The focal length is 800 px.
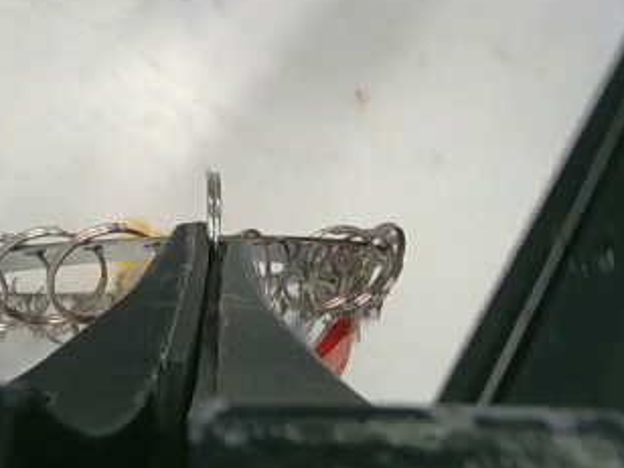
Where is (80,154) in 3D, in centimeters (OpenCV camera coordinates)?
(-10.1, -3.4, 33.9)

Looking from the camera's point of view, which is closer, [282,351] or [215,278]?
[282,351]

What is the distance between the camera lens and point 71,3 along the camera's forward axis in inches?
14.25

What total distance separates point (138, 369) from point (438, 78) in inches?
14.57

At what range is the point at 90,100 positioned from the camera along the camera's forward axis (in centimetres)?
35.0

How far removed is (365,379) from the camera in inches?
14.08

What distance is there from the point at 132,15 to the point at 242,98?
6.7cm

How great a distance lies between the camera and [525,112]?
445mm

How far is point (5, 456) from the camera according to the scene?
0.037 metres

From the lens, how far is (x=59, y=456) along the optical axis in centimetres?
4.3

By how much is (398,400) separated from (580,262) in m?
0.133

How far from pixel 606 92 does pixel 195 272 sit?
41.2 cm

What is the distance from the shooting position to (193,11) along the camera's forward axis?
0.385 metres

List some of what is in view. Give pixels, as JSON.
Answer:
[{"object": "keyring", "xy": [1, 276]}]

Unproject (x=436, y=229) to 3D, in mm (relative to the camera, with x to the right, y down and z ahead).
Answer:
(60, -3, 398)

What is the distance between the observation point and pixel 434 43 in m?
0.437

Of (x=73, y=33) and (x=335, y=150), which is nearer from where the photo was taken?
(x=73, y=33)

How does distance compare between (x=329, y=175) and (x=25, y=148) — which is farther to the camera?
(x=329, y=175)
